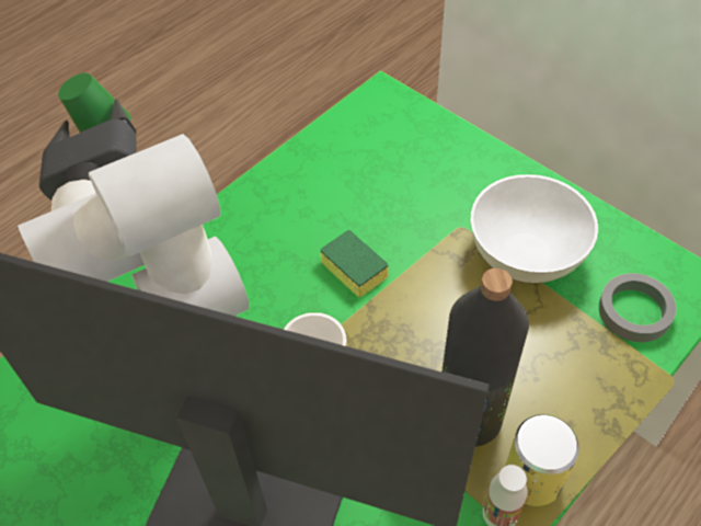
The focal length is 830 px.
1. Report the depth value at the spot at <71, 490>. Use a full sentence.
From the viewpoint of this photo, the spot at <71, 490> is 41.5 in away.
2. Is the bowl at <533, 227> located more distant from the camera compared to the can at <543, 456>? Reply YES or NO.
YES
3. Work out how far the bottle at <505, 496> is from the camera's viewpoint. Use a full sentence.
The range from the camera to the bottle at <505, 496> is 36.9 in.
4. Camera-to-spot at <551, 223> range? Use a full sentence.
Along the camera's viewing axis, the spot at <551, 223> is 50.0 in out.
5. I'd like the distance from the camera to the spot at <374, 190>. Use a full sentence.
The distance from the camera to the spot at <374, 190> is 53.0 in.
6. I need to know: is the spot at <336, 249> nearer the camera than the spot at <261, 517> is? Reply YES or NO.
NO
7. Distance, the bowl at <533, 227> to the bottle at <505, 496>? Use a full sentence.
The distance separating the bowl at <533, 227> and the bottle at <505, 496> is roughly 18.9 in.
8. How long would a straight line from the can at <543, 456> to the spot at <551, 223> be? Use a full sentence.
In the real scene, the can at <543, 456> and the spot at <551, 223> are separated by 17.2 in, point to point.
